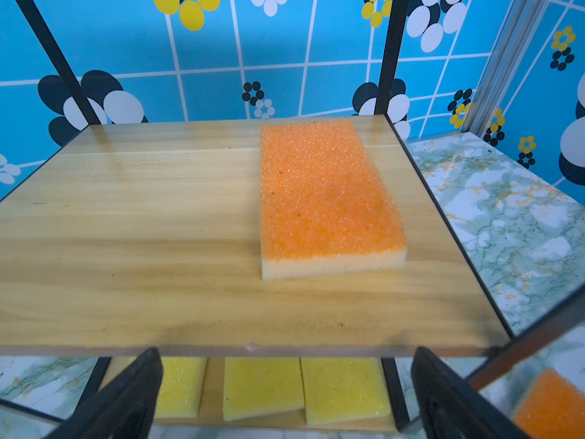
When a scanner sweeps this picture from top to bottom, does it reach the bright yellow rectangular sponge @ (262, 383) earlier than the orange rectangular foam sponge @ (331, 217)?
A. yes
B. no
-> B
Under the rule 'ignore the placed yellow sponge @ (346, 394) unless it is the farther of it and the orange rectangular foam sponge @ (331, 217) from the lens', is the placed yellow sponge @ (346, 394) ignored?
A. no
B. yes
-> A
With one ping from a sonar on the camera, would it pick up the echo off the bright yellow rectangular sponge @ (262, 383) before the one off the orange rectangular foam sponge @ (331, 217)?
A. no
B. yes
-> A
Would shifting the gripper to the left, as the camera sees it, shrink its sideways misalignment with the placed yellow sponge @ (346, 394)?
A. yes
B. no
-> B
